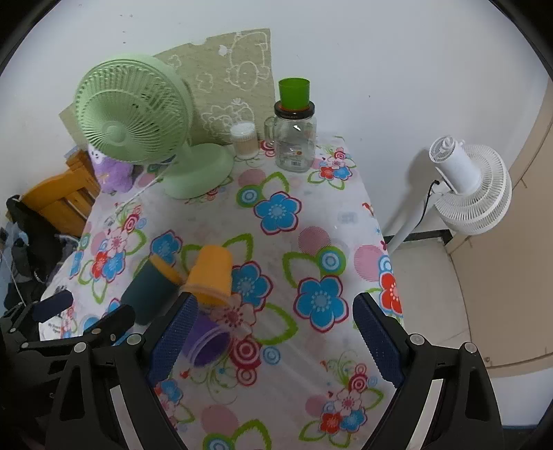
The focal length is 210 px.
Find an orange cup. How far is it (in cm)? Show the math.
Location: (211, 277)
Opposite edges: (191, 268), (232, 281)
Size in the image = sqrt((232 - 191)^2 + (281 - 268)^2) = 43 px
Real size ≈ 5.9 cm
Depth = focal length * real size / size in the image = 210 * 5.9 / 43 = 28.8 cm
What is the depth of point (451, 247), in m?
0.992
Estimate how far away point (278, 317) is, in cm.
29.1
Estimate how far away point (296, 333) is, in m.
0.277
